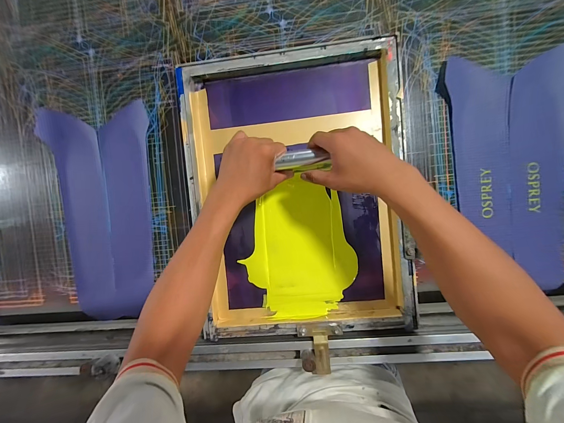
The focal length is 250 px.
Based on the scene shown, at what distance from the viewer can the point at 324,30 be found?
470 millimetres

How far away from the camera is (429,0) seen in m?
0.452

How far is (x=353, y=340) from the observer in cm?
47.3

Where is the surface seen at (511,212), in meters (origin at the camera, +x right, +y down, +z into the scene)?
(0.423, 0.001, 0.454)

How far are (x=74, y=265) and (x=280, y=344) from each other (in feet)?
1.563

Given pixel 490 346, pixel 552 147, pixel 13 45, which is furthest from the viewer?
pixel 13 45

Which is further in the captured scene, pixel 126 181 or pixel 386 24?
pixel 126 181

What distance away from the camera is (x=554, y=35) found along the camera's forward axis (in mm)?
446

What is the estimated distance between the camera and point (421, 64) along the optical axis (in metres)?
0.458

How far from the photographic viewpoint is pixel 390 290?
483 mm

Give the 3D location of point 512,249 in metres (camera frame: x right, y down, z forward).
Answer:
(0.428, 0.071, 0.458)

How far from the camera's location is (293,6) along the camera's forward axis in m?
0.471

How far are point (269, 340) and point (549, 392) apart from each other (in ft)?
1.279

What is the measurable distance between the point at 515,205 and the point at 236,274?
0.547 meters

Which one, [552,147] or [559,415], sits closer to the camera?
[559,415]

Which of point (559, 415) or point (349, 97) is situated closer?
point (559, 415)

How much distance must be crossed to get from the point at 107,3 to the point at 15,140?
35.2 cm

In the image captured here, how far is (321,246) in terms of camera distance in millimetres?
489

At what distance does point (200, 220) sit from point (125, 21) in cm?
48.5

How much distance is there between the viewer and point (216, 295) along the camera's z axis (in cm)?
50.4

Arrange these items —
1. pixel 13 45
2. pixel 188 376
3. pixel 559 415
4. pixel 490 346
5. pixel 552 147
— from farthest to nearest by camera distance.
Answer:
pixel 188 376 > pixel 13 45 > pixel 552 147 > pixel 490 346 > pixel 559 415

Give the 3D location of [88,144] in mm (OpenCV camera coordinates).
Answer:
(-406, -140, 517)

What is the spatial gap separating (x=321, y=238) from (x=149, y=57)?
0.505 metres
